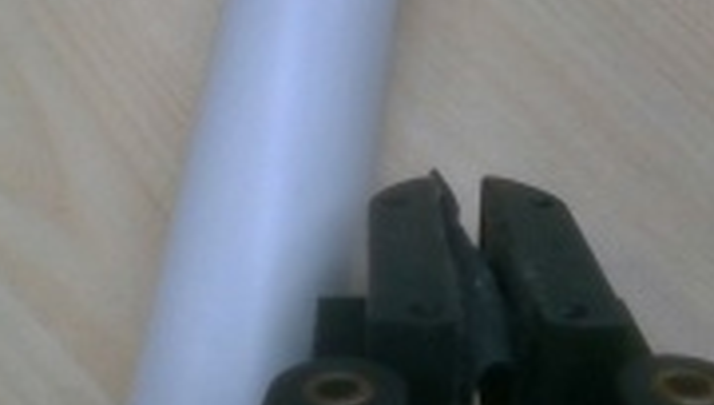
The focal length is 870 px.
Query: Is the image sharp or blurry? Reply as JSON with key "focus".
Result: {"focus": "blurry"}
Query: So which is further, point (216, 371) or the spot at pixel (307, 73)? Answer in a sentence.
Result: Of point (216, 371) and the spot at pixel (307, 73), the one sitting further away is the spot at pixel (307, 73).
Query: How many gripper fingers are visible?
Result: Two fingers
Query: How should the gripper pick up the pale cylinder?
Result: Open the jaws, straddle the cylinder across its narrow side, and close gently.
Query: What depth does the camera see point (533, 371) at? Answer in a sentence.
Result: By my estimate, point (533, 371) is 7.4cm from the camera.
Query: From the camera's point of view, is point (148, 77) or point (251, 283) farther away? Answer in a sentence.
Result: Of point (251, 283) and point (148, 77), the one with the larger depth is point (148, 77).
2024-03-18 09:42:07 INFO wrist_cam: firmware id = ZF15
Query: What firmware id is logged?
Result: ZF15
